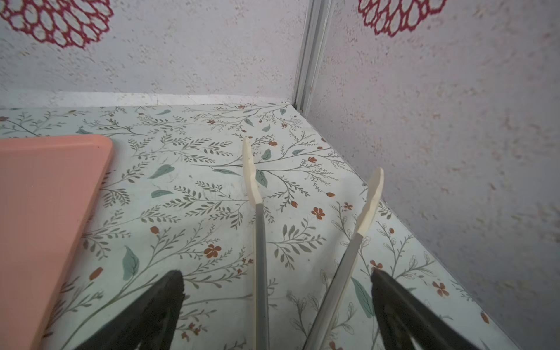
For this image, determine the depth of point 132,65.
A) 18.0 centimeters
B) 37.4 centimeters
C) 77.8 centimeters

B

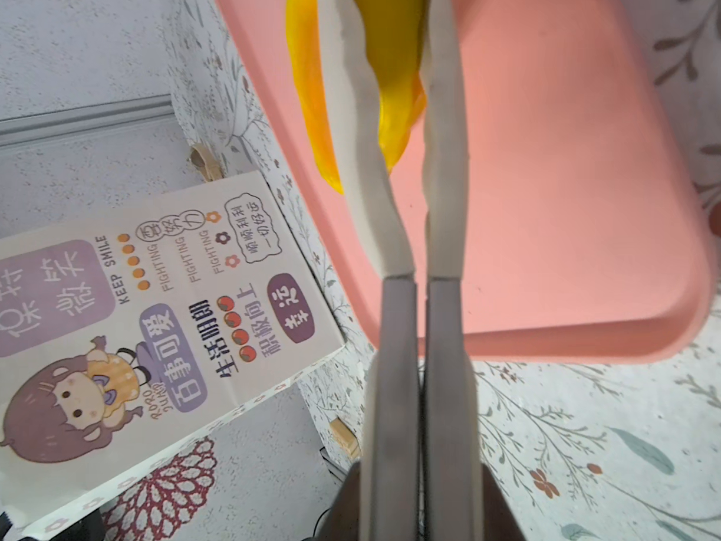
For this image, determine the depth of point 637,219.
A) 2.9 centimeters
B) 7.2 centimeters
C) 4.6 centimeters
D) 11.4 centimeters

D

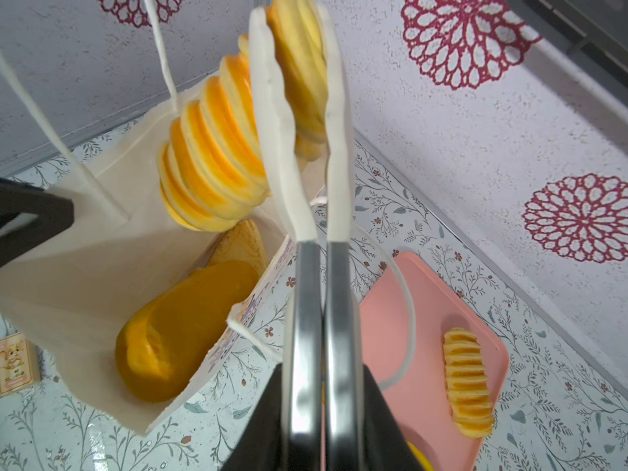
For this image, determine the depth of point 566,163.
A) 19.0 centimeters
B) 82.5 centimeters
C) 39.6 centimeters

C

